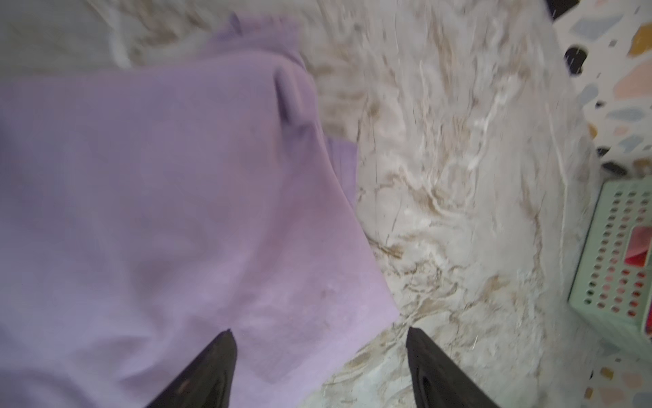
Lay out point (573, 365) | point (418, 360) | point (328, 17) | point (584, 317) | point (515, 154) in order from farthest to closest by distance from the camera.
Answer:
point (573, 365)
point (584, 317)
point (515, 154)
point (328, 17)
point (418, 360)

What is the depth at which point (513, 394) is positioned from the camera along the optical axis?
0.352 m

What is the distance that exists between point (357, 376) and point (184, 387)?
0.187 metres

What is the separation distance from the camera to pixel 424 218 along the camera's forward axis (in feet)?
0.758

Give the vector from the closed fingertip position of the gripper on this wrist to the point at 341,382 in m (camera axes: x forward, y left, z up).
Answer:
(0.109, -0.018, -0.088)

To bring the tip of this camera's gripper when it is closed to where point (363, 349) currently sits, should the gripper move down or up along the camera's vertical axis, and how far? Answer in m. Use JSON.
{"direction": "down", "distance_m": 0.065}

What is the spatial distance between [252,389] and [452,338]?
23.6 cm

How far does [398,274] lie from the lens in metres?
0.222

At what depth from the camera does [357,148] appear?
0.189 metres

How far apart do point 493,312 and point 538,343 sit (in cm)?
16.1

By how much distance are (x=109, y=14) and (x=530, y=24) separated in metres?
0.423

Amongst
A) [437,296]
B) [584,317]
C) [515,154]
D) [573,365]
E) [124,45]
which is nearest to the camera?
[124,45]

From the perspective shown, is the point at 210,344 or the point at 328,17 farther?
the point at 328,17

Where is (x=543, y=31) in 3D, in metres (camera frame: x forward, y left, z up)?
(0.299, -0.289, 0.222)

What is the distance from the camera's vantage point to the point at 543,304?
370 millimetres

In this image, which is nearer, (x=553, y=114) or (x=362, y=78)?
(x=362, y=78)

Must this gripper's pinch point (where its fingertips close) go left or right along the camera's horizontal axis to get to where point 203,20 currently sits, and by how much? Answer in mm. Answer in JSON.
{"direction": "left", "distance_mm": 69}

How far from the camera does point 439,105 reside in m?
0.227

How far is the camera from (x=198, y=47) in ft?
0.443

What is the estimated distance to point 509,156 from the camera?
11.40 inches

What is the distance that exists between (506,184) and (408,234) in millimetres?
176

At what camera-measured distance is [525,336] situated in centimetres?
35.2

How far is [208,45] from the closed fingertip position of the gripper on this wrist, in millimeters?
166

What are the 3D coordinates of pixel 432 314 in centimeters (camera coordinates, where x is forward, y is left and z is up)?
(24.9, -12.0, -10.2)

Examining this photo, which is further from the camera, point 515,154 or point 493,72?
point 515,154

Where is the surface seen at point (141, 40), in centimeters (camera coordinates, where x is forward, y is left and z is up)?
(12.4, 9.8, 8.8)

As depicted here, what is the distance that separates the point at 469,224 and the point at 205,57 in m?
0.289
